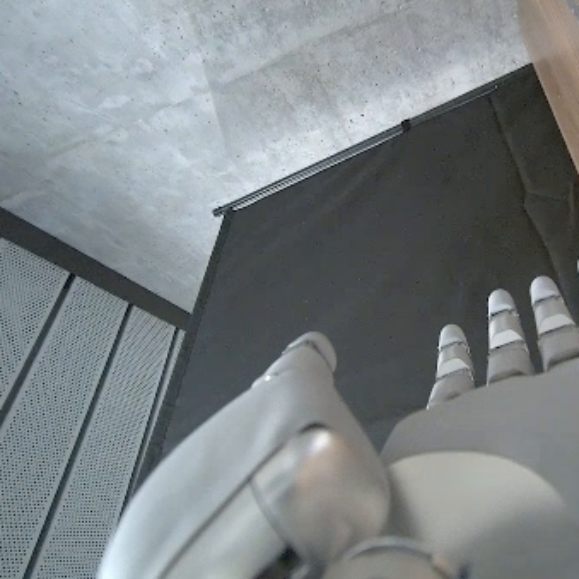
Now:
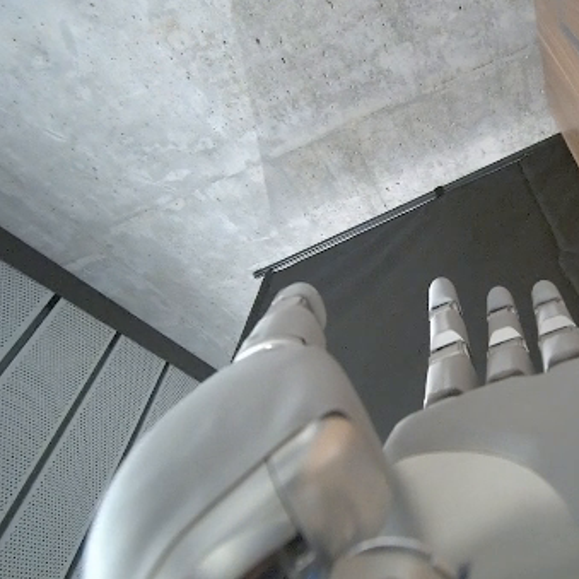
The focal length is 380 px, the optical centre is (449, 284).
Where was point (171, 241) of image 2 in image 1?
[118, 176]
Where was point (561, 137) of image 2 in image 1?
[532, 68]
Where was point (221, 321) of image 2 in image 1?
[183, 261]
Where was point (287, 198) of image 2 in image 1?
[243, 130]
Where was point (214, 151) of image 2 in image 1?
[154, 74]
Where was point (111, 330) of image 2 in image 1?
[64, 272]
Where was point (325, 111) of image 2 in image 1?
[277, 31]
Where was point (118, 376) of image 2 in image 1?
[79, 320]
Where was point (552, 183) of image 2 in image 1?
[521, 119]
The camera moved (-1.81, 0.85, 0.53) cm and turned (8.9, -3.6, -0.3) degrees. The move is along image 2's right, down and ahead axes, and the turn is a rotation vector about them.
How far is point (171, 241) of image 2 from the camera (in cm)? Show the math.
In image 1: (118, 176)
Lens distortion: small, but non-square pixels can throw off triangulation
Estimated depth ≈ 112.7 cm
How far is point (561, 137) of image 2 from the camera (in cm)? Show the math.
In image 1: (532, 68)
Lens distortion: small, but non-square pixels can throw off triangulation
Estimated depth ≈ 92.1 cm
